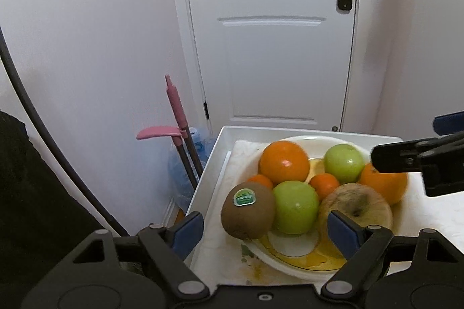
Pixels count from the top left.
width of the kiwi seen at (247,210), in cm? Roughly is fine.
5 centimeters.
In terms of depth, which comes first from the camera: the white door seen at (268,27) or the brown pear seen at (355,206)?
The brown pear.
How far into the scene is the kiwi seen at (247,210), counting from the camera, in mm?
211 millimeters.
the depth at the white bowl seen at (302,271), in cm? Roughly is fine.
21 centimeters.
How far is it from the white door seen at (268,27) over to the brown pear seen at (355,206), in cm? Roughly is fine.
105 centimeters.
